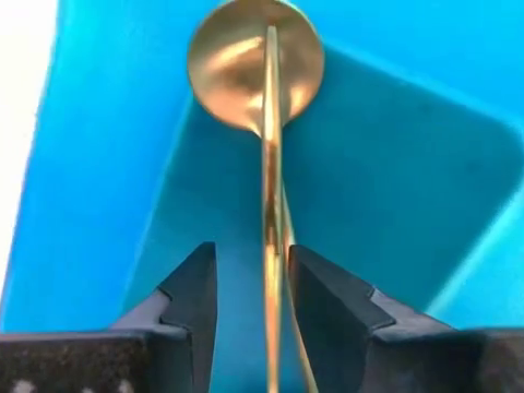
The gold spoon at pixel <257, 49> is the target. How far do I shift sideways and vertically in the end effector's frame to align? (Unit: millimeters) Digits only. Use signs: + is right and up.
(-2, 59)
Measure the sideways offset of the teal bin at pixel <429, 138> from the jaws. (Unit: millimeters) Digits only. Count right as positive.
52
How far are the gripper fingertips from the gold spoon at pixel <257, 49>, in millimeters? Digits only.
61
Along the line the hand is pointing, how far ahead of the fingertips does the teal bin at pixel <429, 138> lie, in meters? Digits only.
0.013
